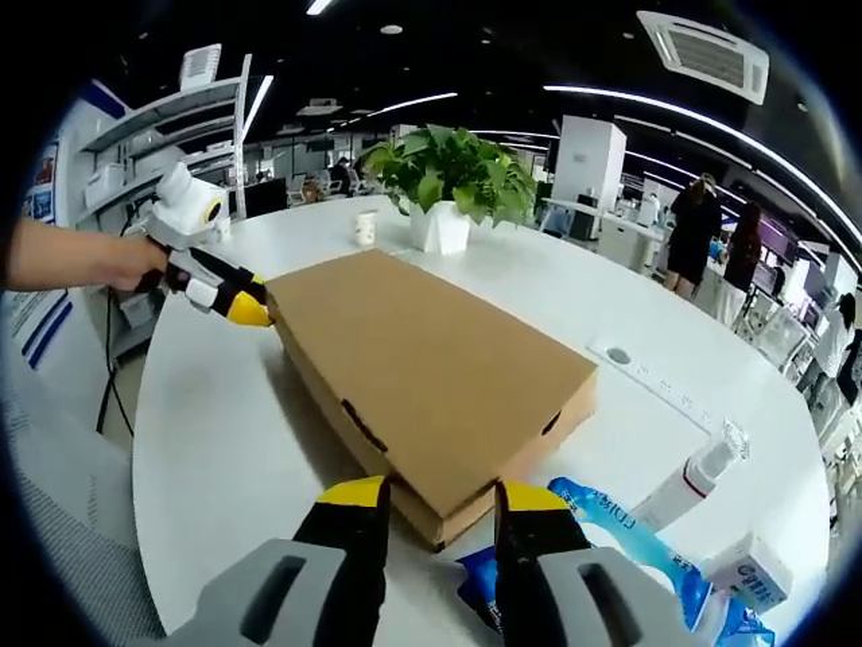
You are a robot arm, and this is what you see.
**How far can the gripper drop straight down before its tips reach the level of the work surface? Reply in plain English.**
The fingertips are 8.5 centimetres off the work surface.

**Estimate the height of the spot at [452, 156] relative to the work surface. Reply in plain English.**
Measured up from the work surface, the spot at [452, 156] is at 22.8 centimetres.

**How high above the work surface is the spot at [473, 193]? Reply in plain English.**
Relative to the work surface, the height of the spot at [473, 193] is 15.5 centimetres.

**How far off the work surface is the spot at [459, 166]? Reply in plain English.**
The spot at [459, 166] is 20.8 centimetres above the work surface.

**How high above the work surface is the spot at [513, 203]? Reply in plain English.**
Measured up from the work surface, the spot at [513, 203] is at 14.5 centimetres.

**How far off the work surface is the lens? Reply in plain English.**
The lens's height over the work surface is 20.4 centimetres.

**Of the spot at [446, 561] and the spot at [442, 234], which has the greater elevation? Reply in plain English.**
The one that's higher is the spot at [442, 234].

